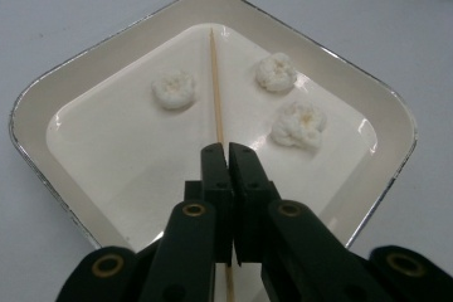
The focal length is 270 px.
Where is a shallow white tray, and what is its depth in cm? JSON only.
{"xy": [110, 149], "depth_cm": 13.5}
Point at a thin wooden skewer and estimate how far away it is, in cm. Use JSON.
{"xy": [229, 288], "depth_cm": 10.6}
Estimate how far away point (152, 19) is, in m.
0.16
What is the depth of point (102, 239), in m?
0.11
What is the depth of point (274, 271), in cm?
7.0
